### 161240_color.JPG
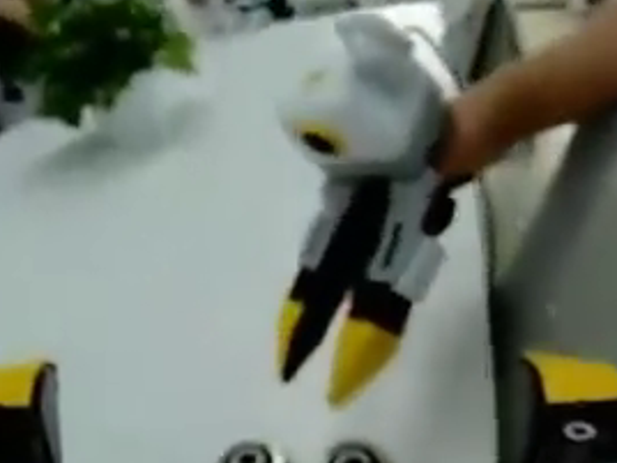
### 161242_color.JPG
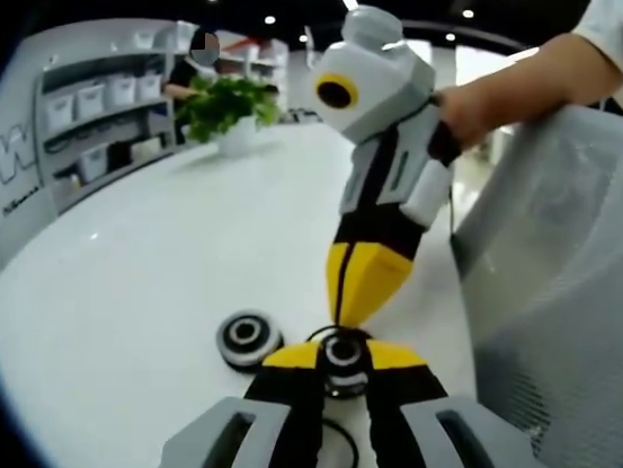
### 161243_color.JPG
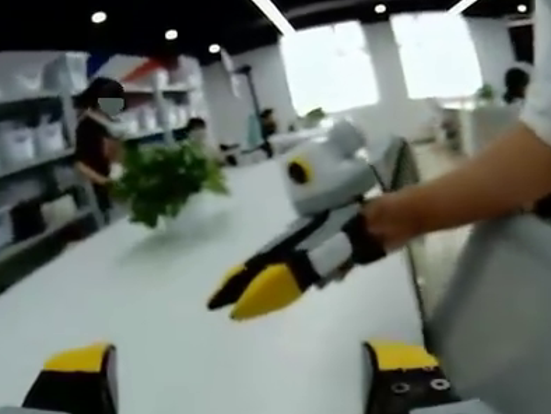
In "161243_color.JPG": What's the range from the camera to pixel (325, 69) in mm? Pixel (325, 69) appears at a camera distance of 4698 mm.
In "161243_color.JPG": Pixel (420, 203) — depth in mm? The depth of pixel (420, 203) is 280 mm.
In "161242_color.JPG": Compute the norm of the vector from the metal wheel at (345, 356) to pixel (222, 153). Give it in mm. The Euclidean distance from the metal wheel at (345, 356) to pixel (222, 153) measures 884 mm.
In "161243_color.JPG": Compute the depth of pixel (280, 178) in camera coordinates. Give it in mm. Seen from the camera, pixel (280, 178) lies at a depth of 1393 mm.
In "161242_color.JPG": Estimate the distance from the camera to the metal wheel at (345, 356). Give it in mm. The metal wheel at (345, 356) sits 117 mm from the camera.
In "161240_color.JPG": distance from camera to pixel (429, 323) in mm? From the lens, pixel (429, 323) is about 377 mm away.
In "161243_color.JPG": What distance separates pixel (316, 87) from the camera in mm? The distance from the camera to pixel (316, 87) is 4819 mm.
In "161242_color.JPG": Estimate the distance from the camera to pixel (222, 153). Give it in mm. Pixel (222, 153) is at a depth of 835 mm.
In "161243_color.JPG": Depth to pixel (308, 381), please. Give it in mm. Seen from the camera, pixel (308, 381) lies at a depth of 322 mm.
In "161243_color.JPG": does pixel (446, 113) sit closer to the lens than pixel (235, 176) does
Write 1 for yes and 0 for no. 0
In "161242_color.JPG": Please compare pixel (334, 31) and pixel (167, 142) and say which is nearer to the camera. Between pixel (334, 31) and pixel (167, 142), the one that comes first in depth is pixel (167, 142).
